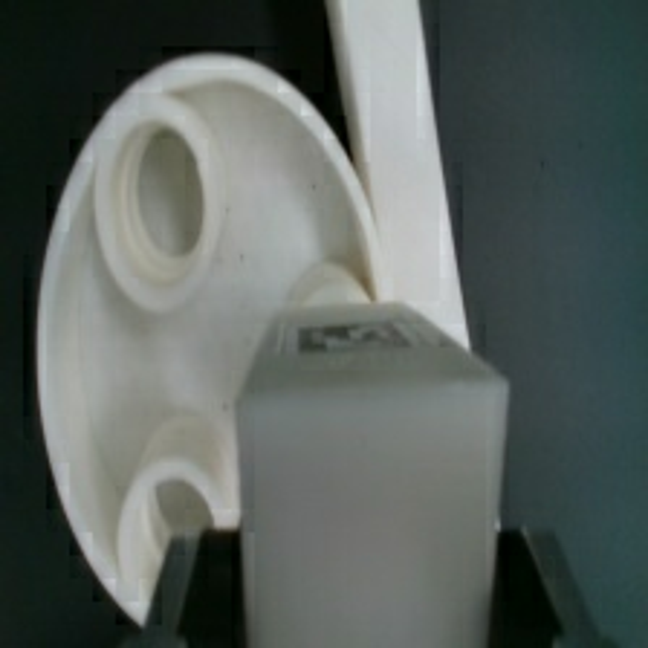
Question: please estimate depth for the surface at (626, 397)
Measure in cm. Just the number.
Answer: 17.8

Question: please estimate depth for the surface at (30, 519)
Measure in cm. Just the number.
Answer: 16.2

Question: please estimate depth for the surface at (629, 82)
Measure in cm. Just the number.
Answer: 16.3

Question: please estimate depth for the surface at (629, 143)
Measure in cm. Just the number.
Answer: 16.5

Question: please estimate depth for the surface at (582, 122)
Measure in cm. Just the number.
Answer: 16.3

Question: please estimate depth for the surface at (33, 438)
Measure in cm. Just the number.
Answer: 15.8

